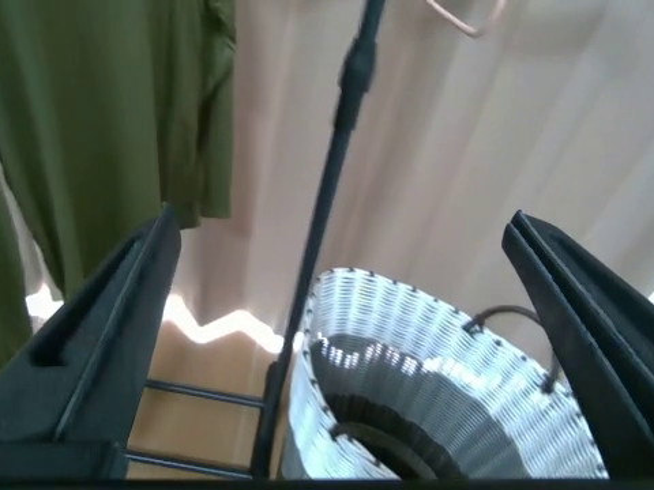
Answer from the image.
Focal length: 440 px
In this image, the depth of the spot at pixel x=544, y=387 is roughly 678 mm.
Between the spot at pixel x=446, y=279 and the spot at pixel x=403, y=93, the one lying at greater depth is the spot at pixel x=446, y=279.
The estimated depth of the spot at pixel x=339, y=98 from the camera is 479 mm.
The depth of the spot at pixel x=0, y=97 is 416 mm.
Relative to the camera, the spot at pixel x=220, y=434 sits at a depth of 935 mm.
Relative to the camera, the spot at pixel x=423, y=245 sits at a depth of 998 mm.
